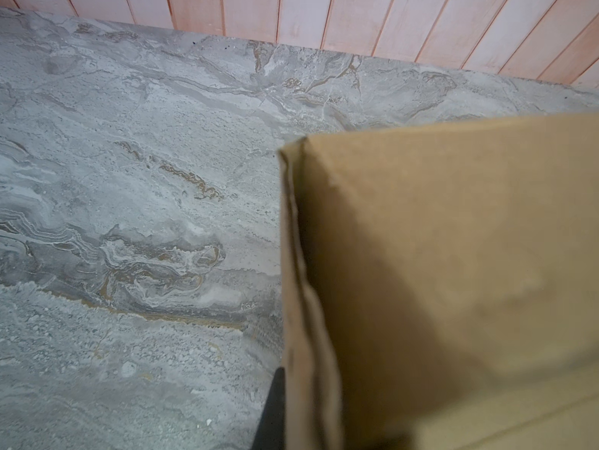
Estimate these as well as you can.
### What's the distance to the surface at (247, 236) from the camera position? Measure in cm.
About 24 centimetres.

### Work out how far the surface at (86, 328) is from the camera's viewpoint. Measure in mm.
About 192 millimetres.

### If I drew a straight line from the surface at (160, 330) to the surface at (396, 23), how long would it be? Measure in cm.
About 44 centimetres.

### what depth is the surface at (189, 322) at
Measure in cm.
About 21 centimetres.

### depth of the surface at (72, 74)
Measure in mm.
About 287 millimetres.

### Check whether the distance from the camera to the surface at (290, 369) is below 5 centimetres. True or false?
False.

